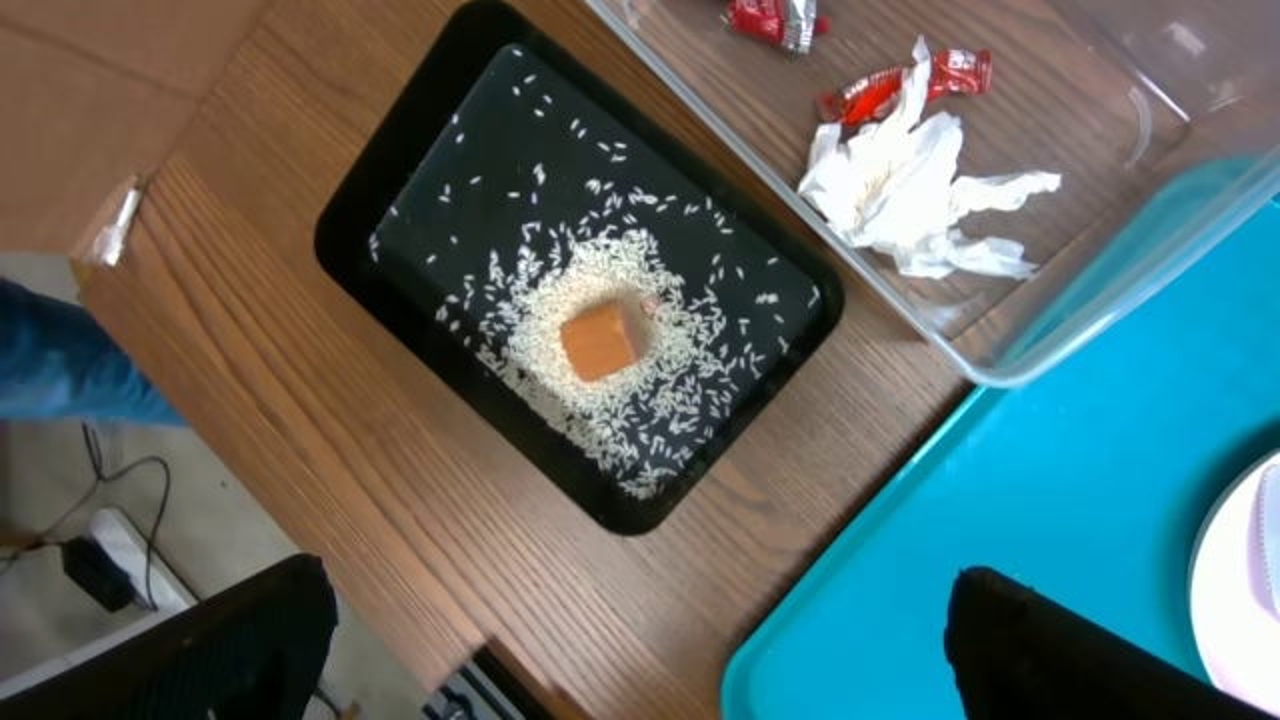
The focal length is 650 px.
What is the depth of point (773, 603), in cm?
38.3
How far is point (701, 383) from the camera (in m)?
0.379
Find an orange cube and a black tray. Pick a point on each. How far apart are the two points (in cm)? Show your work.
Orange cube: at (603, 337), depth ≈ 36.4 cm
Black tray: at (389, 281), depth ≈ 42.0 cm
Offset across the image ≈ 14.7 cm
Depth offset = 42.0 − 36.4 = 5.6 cm
Distance = √(offset across the image² + depth offset²) = √(14.7² + 5.6²) = 15.7 cm
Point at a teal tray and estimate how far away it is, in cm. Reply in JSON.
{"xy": [1061, 489], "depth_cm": 34.0}
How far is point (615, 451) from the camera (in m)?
0.394
